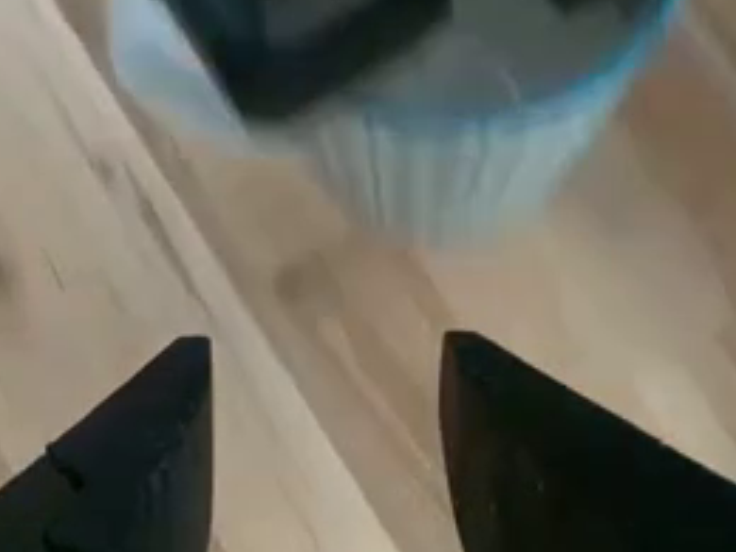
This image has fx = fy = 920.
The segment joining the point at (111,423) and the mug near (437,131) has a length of 9cm.
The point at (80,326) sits 28cm from the camera.
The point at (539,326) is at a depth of 30cm.
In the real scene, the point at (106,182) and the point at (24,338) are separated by 6cm, point to point.
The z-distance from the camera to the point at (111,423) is 8cm.
